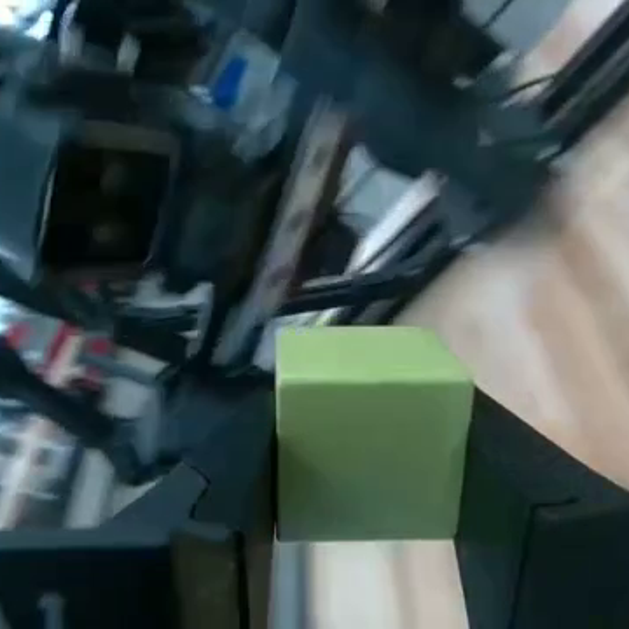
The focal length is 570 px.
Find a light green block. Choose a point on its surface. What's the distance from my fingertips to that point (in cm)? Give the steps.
Where the fingertips would meet: at (344, 415), depth ≈ 10.9 cm
Light green block: at (376, 390), depth ≈ 8.5 cm
Ahead = object depth − fingertip depth = 8.5 − 10.9 = -2.4 cm
Right of the fingertips ≈ 0.2 cm
Down from the fingertips ≈ -0.8 cm
Distance = √(ahead² + right² + down²) = √((-2.4)² + 0.2² + (-0.8)²) = 2.5 cm
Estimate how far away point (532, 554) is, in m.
0.062
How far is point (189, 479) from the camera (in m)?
0.070
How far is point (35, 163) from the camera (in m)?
0.159
